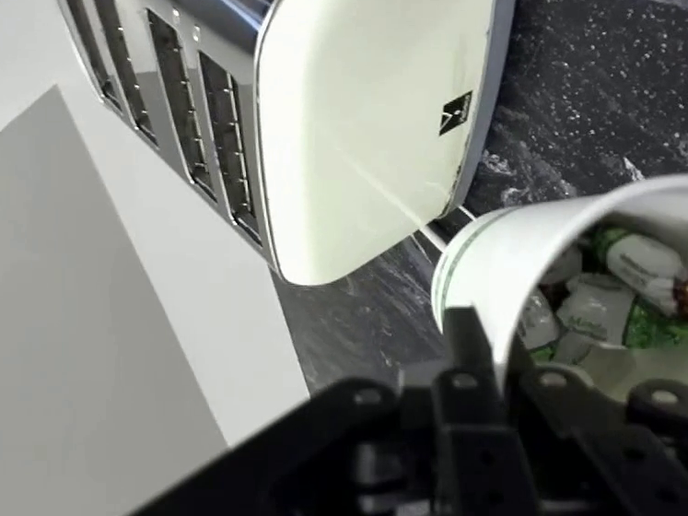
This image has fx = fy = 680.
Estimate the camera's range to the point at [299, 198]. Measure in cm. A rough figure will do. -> 39 centimeters
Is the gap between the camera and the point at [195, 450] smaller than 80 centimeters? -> No
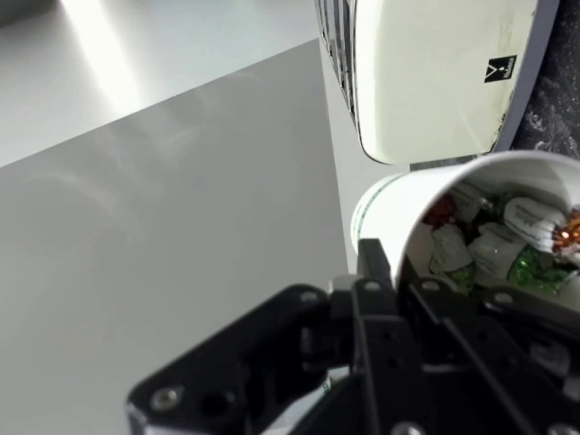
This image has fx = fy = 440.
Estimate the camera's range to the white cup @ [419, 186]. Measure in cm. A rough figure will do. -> 16 centimeters
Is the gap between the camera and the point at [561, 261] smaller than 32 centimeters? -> Yes
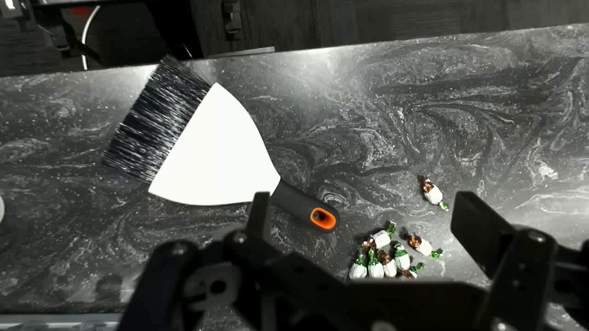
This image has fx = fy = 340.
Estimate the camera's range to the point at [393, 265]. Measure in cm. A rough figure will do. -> 47 centimeters
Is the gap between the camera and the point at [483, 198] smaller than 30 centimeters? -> No
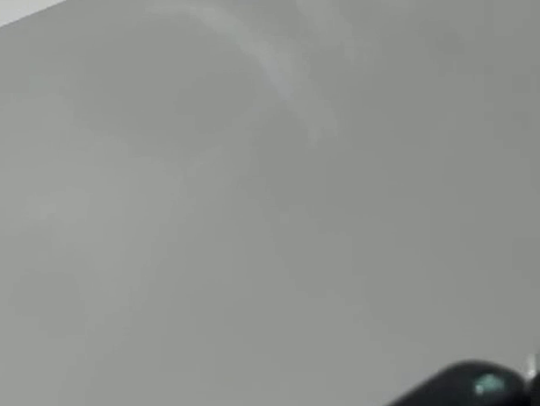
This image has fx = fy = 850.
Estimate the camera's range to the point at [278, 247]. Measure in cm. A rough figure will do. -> 83 centimeters
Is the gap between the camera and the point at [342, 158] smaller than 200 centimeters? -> Yes
